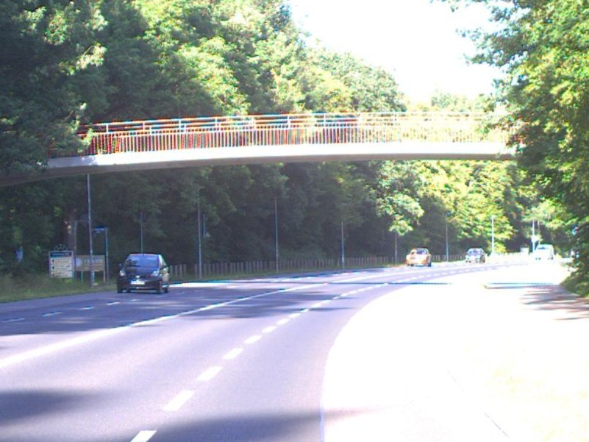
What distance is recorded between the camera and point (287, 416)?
75.8 ft

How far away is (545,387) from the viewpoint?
1065 inches

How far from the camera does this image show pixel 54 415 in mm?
23195

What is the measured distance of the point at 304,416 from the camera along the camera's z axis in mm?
23127

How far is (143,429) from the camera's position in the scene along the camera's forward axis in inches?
836

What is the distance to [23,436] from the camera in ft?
66.0
